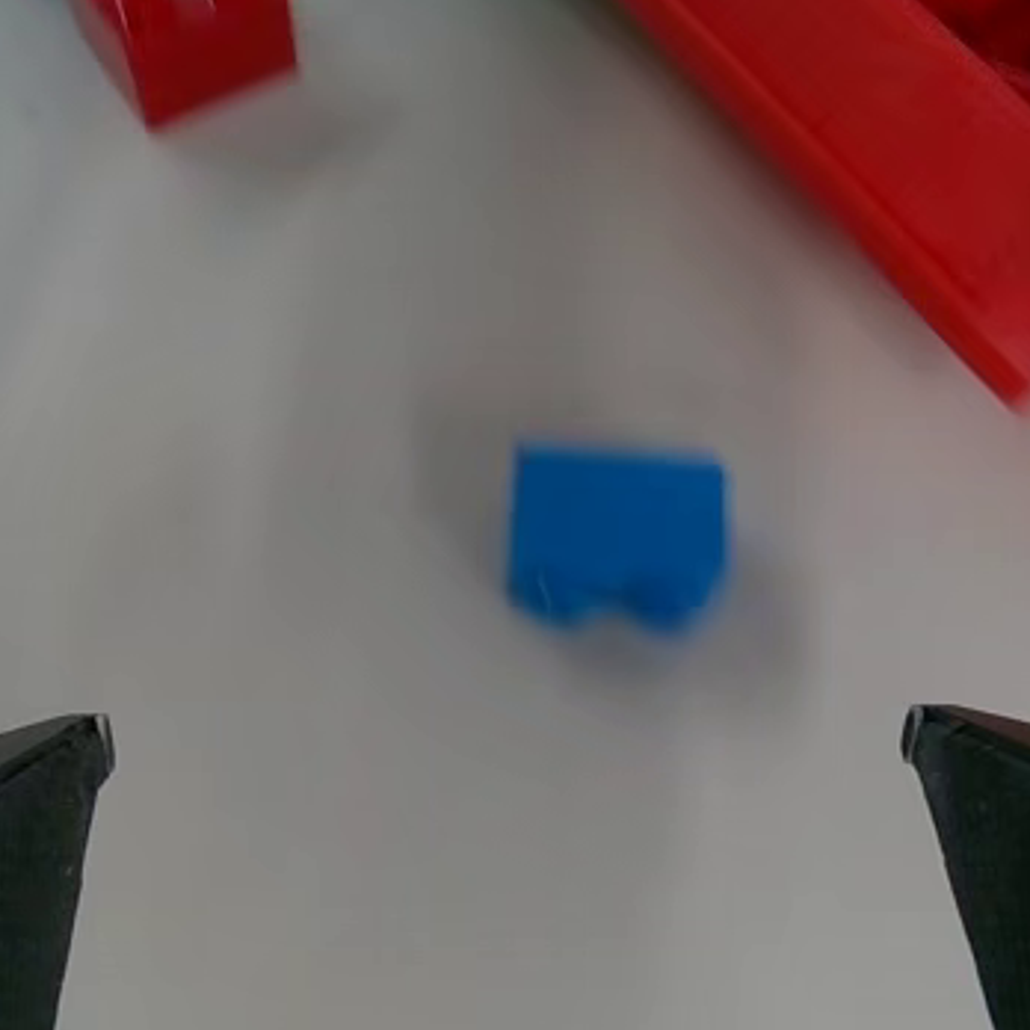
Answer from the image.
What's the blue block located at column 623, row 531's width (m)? 0.031 m.
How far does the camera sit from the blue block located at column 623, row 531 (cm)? 16.7 cm.
